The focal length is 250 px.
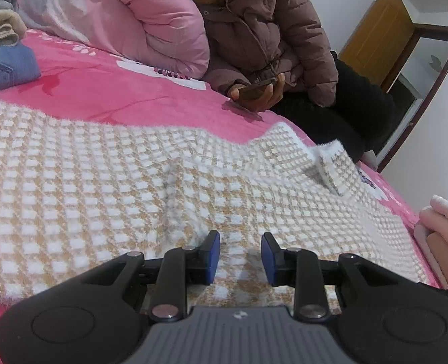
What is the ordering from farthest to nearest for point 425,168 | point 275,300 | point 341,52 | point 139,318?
point 341,52 > point 425,168 > point 275,300 > point 139,318

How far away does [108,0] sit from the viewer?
0.370 meters

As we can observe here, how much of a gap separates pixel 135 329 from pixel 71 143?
0.162 metres

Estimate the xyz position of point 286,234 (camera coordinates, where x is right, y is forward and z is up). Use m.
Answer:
(0.051, 0.196, -0.043)

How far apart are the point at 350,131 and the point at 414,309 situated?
0.697 m

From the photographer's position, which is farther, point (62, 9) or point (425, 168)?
point (425, 168)

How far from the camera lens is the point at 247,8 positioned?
0.485 metres

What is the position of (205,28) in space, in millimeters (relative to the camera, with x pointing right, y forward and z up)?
(-51, 528, 374)

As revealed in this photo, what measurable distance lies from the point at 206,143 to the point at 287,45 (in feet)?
1.749

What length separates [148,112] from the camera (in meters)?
0.285

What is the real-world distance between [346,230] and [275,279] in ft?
0.577

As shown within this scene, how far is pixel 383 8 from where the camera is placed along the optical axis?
1.386 m

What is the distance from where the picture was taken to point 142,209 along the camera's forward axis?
15.5 centimetres

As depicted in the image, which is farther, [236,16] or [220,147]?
[236,16]

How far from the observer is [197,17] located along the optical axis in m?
0.452

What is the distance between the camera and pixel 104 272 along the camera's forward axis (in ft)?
0.263

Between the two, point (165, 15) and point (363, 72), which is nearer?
point (165, 15)

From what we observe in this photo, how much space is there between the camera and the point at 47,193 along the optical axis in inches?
4.70

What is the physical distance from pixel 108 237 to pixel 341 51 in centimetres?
213.8

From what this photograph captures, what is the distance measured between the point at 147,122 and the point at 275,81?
0.255 m

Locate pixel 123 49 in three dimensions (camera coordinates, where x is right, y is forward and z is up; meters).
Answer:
(-0.215, 0.441, 0.276)

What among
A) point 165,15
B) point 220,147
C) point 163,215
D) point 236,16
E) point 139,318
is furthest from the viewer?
point 236,16

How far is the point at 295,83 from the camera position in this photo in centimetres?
66.1
